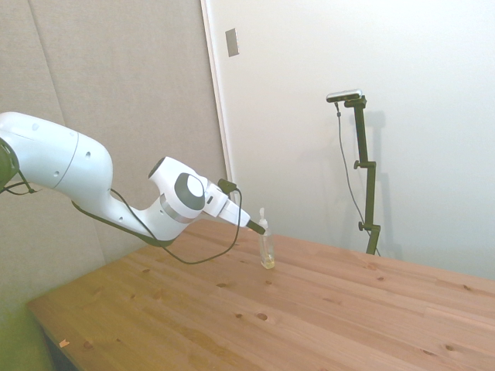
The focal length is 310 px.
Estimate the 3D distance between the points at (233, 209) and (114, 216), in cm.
27.8
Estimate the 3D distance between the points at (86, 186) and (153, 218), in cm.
19.4
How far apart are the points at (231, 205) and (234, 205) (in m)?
0.008
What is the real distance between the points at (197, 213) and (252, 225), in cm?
19.9
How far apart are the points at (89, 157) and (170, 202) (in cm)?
21.5
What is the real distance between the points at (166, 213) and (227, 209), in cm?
15.6
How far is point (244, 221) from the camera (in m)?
0.778
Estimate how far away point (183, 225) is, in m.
0.692
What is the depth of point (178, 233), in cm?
69.7
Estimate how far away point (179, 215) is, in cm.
67.5
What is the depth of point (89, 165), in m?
0.494
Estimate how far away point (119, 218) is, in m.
0.611
